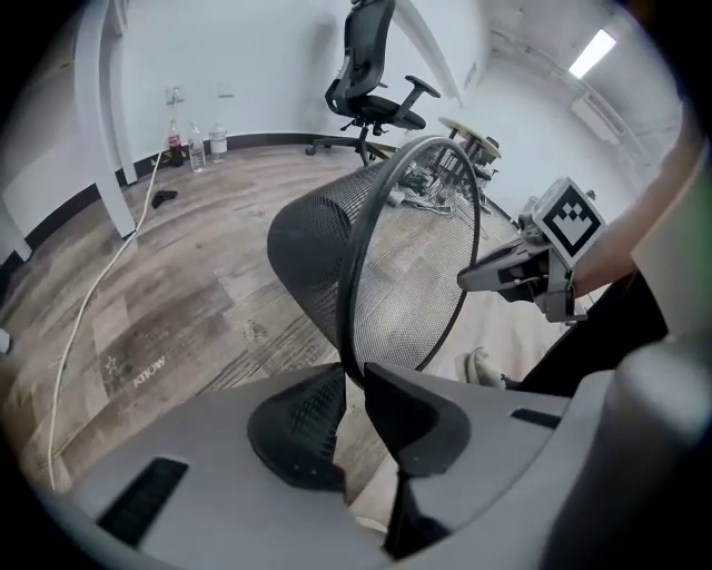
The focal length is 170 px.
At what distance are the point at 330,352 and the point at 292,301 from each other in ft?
0.424

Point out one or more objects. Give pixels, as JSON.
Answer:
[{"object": "mesh wall", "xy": [324, 251]}, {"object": "office chair", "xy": [373, 79]}]

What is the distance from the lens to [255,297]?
0.307m

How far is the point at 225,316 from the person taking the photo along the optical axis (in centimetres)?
26.5

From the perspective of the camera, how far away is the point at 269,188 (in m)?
0.550

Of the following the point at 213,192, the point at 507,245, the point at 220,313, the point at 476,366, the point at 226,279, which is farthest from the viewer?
the point at 213,192

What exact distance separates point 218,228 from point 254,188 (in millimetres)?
256

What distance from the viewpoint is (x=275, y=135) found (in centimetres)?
83.8

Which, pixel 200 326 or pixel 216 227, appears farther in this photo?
pixel 216 227

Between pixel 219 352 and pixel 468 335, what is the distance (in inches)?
23.77

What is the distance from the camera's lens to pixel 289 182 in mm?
621

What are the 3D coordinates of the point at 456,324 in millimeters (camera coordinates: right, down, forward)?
(299, 120, 439)

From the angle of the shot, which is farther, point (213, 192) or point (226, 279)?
point (213, 192)

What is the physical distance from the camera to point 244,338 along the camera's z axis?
0.257m

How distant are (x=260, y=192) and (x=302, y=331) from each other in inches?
21.00

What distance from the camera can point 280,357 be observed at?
262 millimetres

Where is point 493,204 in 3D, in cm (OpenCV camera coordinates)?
(304.9, -173.4, 285.6)

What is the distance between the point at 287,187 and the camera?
589 mm
